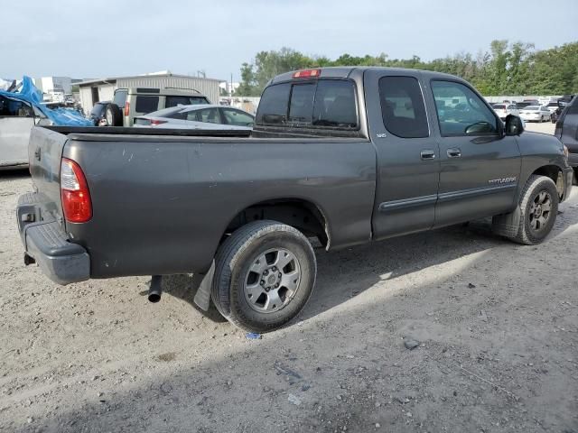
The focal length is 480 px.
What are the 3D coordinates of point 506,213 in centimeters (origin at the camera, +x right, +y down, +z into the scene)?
(242, -4, 536)

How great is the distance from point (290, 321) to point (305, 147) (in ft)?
4.29

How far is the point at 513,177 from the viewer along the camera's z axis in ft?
16.7

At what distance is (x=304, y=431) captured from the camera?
250 cm

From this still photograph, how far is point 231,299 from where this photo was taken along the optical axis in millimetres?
3270

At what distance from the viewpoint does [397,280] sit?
454cm

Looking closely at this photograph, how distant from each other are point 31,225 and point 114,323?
37.4 inches

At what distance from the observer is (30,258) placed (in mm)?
3451

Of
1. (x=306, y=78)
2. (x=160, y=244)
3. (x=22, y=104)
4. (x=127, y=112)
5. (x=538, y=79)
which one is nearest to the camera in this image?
(x=160, y=244)

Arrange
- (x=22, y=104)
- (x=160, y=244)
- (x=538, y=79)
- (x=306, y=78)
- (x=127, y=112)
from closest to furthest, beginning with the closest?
1. (x=160, y=244)
2. (x=306, y=78)
3. (x=22, y=104)
4. (x=127, y=112)
5. (x=538, y=79)

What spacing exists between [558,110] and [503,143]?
522 inches

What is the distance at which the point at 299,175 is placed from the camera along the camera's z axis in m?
3.41

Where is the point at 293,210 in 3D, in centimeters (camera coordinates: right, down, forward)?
(4, -5, 382)

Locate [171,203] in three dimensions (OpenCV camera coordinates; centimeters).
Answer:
(-71, -8, 290)

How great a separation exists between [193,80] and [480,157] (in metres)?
25.6

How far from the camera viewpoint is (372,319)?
12.2 ft

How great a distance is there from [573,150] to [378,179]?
21.7 feet

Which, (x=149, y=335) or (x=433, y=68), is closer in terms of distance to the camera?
(x=149, y=335)

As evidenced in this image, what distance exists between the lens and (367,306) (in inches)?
156

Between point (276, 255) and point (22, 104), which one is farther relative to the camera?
point (22, 104)

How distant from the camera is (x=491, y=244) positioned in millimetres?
5703

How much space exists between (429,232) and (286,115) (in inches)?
102

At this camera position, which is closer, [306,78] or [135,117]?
[306,78]
